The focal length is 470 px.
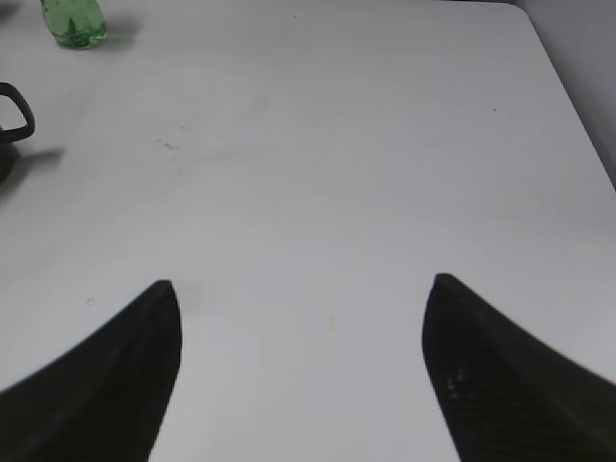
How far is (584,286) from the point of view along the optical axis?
36.2 centimetres

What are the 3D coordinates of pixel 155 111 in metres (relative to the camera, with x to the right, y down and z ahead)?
(-0.153, -0.101, 0.470)

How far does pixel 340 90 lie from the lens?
49.8 centimetres

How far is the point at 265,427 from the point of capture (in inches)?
11.58

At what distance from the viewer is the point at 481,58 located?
1.775ft

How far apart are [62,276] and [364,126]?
0.29 metres

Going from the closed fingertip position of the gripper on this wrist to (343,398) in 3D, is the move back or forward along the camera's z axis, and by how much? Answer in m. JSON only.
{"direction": "forward", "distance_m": 0.185}

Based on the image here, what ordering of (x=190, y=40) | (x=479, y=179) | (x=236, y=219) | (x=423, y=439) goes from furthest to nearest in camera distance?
(x=190, y=40) > (x=479, y=179) > (x=236, y=219) > (x=423, y=439)

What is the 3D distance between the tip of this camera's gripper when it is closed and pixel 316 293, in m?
0.23

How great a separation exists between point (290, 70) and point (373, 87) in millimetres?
93

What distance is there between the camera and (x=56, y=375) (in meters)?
0.08

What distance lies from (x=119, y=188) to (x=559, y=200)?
38.1 centimetres

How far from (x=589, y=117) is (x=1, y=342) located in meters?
0.56

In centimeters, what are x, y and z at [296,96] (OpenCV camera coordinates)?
(-1.4, -12.1, 49.1)

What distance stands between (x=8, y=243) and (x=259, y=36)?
0.34 m

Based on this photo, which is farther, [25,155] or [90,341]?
[25,155]

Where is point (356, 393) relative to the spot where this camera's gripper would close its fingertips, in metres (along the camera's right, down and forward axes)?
(0.031, 0.092, 0.187)

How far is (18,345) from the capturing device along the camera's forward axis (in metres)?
0.32

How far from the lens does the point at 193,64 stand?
51.8 centimetres

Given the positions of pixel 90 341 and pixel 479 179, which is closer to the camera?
pixel 90 341

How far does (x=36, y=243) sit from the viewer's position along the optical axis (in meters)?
0.37

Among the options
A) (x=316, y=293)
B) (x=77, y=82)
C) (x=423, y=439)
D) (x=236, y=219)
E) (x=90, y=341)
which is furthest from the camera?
(x=77, y=82)

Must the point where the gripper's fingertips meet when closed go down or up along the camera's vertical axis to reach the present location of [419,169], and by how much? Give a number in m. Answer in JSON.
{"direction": "up", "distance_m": 0.065}

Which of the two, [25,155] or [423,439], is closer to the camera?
[423,439]

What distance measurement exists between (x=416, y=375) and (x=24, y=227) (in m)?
0.32

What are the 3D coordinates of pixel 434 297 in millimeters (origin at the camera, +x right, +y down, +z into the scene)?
(30, 20, 113)

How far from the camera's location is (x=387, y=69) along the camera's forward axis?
523mm
